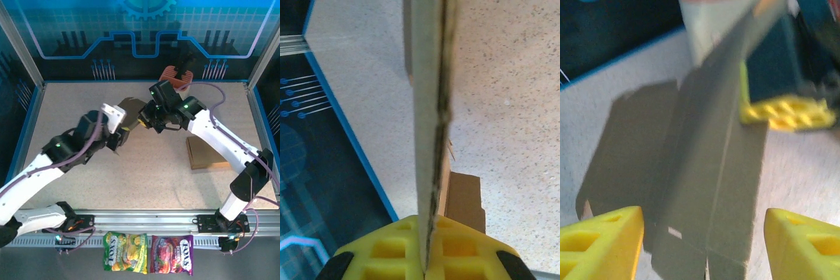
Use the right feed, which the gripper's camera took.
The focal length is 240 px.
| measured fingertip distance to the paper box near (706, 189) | 0.073 m |
